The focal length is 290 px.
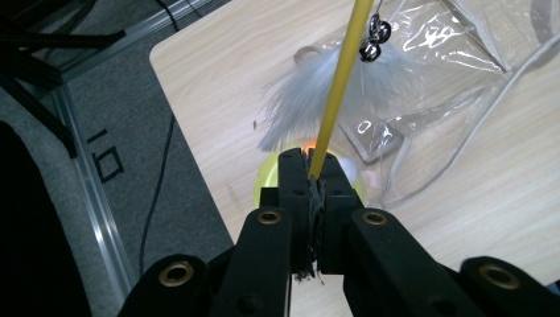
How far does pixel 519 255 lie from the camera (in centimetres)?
37.9

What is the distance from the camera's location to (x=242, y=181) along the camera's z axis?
44.6 centimetres

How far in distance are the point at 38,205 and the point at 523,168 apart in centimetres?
145.5

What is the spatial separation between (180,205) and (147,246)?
207 mm

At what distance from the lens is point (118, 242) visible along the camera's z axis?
1.135m

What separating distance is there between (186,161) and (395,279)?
1158 millimetres

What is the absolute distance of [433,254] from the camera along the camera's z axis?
39.4 cm

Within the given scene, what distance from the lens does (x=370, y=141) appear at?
0.422m

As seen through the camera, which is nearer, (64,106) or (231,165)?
(231,165)

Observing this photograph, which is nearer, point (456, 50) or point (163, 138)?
point (456, 50)

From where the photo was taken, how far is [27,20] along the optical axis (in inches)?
50.95

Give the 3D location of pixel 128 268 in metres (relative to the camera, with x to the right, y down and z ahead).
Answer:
(-0.593, 0.431, 1.116)

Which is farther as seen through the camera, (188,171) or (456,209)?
(188,171)

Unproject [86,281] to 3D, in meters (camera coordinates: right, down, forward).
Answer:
(-0.766, 0.487, 1.124)

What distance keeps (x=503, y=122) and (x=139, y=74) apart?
1.280 meters

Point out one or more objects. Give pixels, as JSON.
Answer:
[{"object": "thin yellow rod", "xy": [340, 86]}]

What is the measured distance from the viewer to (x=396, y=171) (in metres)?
0.415

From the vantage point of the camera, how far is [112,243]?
1.135 m
